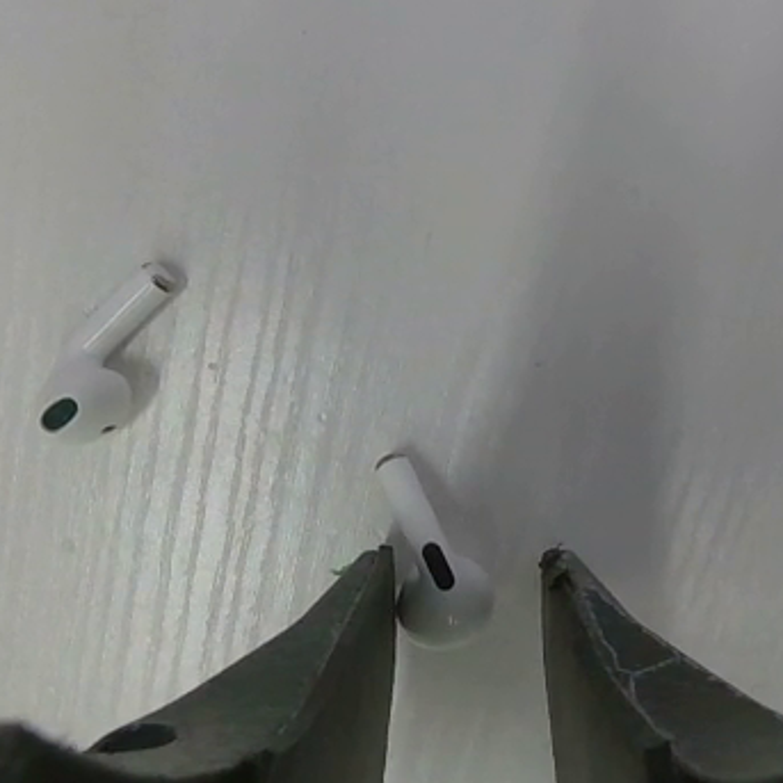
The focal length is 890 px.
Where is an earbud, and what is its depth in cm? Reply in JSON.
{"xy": [85, 396], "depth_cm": 13.6}
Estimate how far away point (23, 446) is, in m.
0.15
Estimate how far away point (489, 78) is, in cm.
13.7
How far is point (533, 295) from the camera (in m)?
0.14
